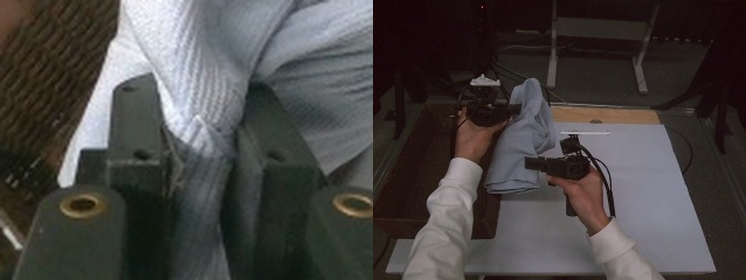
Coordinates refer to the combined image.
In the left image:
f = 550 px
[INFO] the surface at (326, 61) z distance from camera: 0.100 m
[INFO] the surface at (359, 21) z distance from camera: 0.091 m
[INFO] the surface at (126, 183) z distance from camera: 0.077 m
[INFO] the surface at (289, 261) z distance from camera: 0.080 m
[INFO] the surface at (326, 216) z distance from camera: 0.070 m
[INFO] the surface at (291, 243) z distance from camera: 0.079 m
